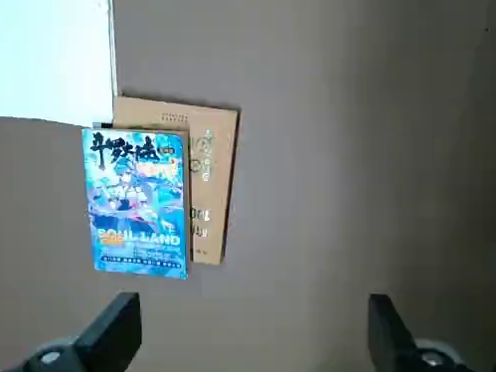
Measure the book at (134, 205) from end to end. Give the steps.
Real size: about 21.2 cm
Opposite edges: (134, 130), (134, 273)
Size in the image = 273 - 130 = 143 px
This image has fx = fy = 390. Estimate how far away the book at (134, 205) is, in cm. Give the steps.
Distance = focal length * real size / size in the image = 390 * 21.2 / 143 = 57.8 cm
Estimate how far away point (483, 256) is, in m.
0.581
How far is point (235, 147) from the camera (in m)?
0.549
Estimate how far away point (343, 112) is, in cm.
53.5
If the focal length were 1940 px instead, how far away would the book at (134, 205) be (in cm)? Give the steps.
Distance = focal length * real size / size in the image = 1940 * 21.2 / 143 = 287.6 cm
